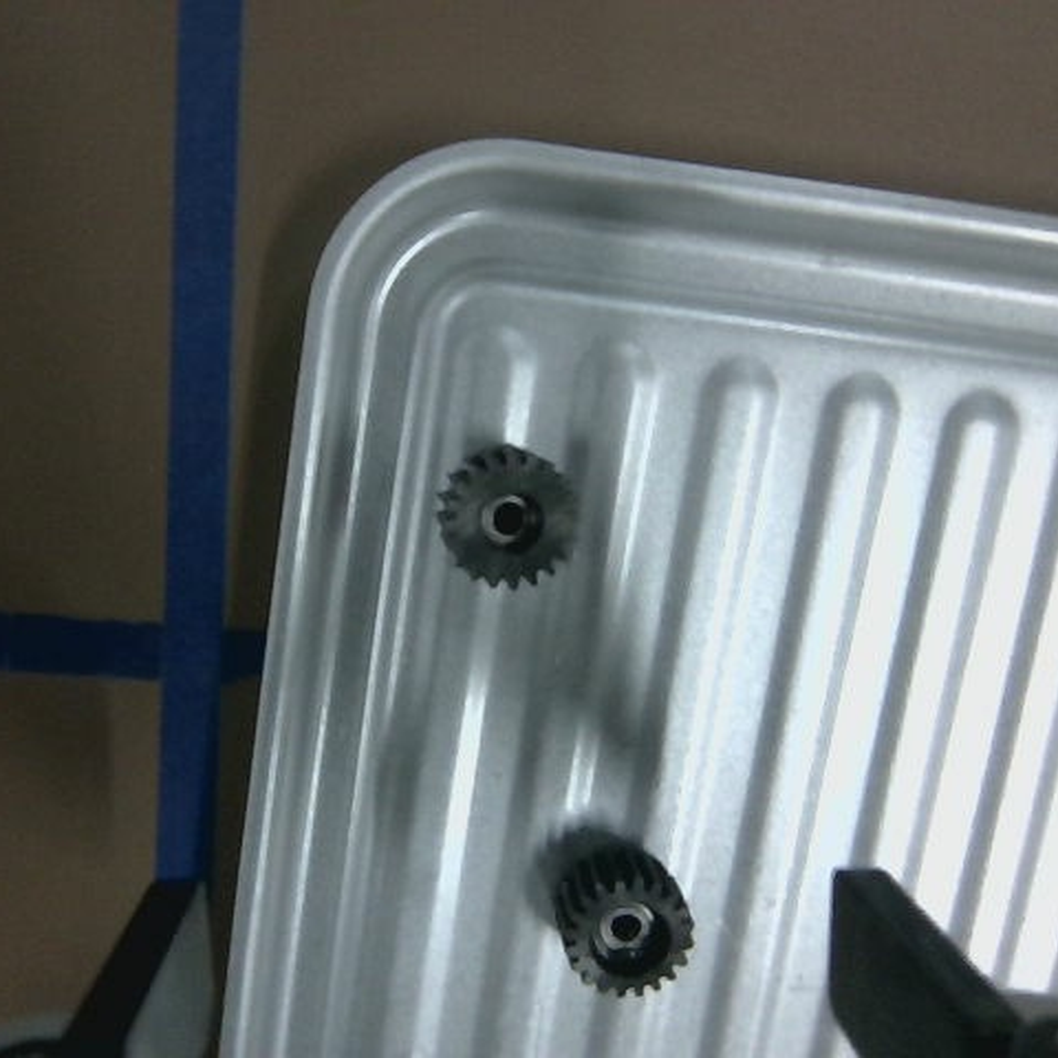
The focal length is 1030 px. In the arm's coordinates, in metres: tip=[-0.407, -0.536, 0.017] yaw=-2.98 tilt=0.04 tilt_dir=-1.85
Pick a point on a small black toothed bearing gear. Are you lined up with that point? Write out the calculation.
Small black toothed bearing gear: pixel (620, 909)
Spot straight below the gripper: (499, 834)
Error right in the picture: about 0.021 m
Error up in the picture: about -0.010 m
Picture right, in the arm's axes = (cos(yaw), sin(yaw)) = (cos(-2.98), sin(-2.98)) = (-0.987, -0.161)
Picture up, in the arm's axes = (-sin(yaw), cos(yaw)) = (0.161, -0.987)
Move = error right * picture right + error up * picture up = 0.021 * (-0.987, -0.161) + (-0.010) * (0.161, -0.987) = (-0.022, 0.006) m
Target = tip + move = (-0.407, -0.536) + (-0.022, 0.006) = (-0.429, -0.530) m
Distance to move = sqrt((-0.022)^2 + 0.006^2) = 0.023 m
Lined up (within 0.02 m)? 0.023 >= 0.02, so no
